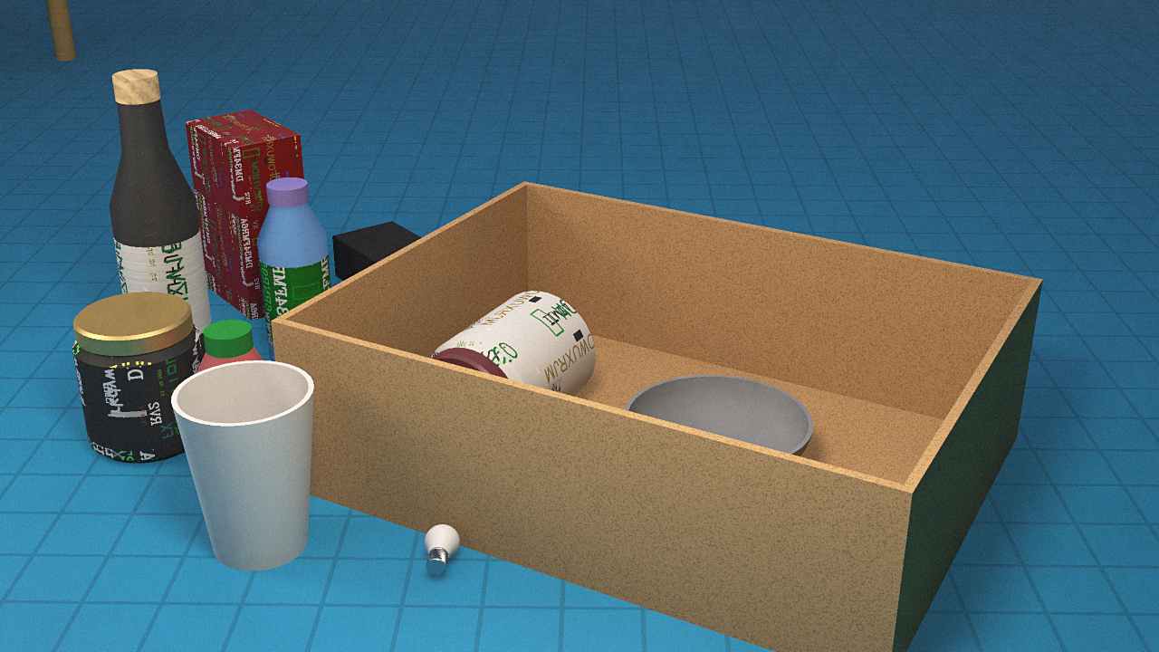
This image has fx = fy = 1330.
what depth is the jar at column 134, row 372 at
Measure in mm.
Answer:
860
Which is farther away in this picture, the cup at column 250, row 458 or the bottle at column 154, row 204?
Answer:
bottle
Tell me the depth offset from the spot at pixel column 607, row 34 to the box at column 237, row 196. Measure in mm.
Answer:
-987
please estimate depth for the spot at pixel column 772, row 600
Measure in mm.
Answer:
708
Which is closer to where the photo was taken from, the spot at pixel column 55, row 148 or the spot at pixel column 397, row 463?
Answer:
spot at pixel column 397, row 463
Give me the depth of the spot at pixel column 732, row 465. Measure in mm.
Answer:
687
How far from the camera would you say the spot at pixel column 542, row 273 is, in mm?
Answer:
1072
